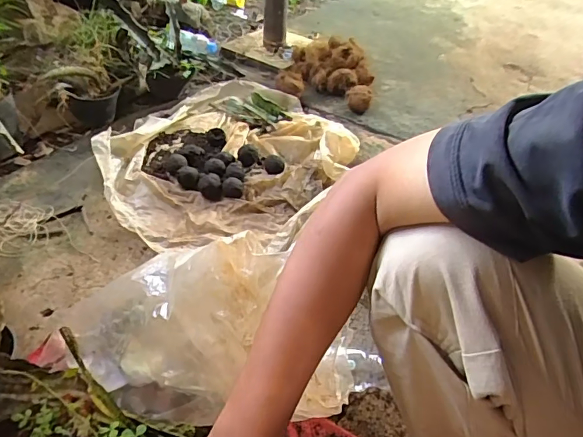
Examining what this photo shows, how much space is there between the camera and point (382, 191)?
1.091 feet

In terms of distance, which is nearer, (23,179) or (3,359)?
(3,359)

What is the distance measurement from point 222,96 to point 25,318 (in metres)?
0.854

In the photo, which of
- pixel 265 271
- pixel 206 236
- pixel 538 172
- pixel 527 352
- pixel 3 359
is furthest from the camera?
pixel 206 236

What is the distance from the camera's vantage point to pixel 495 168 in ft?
0.870

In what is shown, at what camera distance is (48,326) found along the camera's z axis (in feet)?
2.508

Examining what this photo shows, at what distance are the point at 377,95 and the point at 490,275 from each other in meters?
1.233

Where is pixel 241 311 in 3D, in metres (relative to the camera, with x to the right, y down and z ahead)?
(-0.057, 0.106, 0.509)

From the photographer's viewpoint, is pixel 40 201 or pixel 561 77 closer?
pixel 40 201

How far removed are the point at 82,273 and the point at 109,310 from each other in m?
0.193

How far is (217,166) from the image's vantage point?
1080 mm

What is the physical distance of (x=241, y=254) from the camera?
506 mm

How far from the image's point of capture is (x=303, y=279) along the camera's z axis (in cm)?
34.2

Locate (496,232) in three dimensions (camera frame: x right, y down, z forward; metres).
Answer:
(0.132, 0.009, 0.288)

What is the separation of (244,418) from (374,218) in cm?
17.4

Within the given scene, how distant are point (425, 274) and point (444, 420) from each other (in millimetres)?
139

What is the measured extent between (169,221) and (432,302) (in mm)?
752

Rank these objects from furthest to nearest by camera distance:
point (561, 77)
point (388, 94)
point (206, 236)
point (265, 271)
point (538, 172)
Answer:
point (561, 77) → point (388, 94) → point (206, 236) → point (265, 271) → point (538, 172)

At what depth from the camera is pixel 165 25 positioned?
140.2 centimetres

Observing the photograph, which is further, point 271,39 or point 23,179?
point 271,39

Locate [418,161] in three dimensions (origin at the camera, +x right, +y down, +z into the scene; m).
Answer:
(0.089, -0.041, 0.315)

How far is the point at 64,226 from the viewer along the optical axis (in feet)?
3.080

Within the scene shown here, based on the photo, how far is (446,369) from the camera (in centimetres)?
32.3
